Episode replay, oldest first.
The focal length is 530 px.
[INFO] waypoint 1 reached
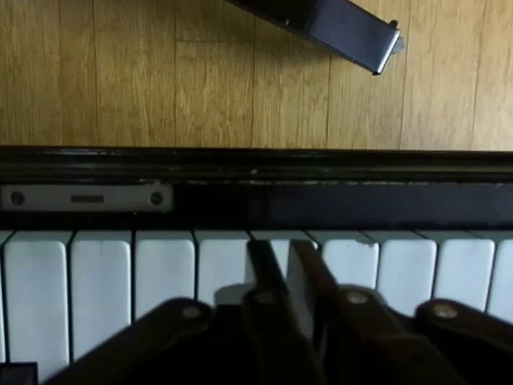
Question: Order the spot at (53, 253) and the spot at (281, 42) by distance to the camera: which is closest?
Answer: spot at (53, 253)

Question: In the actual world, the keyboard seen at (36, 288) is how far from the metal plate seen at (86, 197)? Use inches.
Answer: 1.6

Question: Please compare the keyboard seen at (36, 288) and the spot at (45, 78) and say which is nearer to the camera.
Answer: keyboard seen at (36, 288)

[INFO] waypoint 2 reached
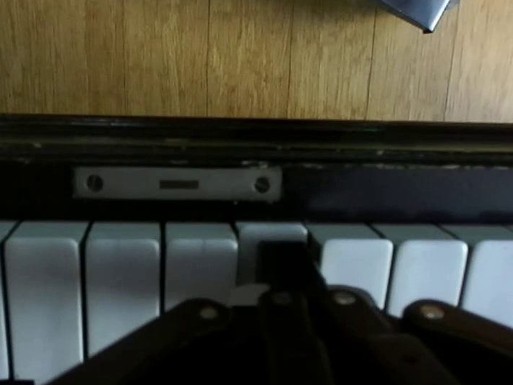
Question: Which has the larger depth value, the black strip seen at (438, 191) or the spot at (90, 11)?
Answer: spot at (90, 11)

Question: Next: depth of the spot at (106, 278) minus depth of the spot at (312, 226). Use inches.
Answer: -0.9

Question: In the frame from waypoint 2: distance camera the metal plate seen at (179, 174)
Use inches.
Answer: 6.7

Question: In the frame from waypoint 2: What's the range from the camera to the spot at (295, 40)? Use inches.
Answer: 34.7

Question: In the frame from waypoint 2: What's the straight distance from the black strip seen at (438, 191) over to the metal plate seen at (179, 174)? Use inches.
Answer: 3.4

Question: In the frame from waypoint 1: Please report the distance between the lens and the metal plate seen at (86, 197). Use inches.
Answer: 8.0

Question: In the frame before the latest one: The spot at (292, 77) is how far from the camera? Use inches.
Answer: 37.1

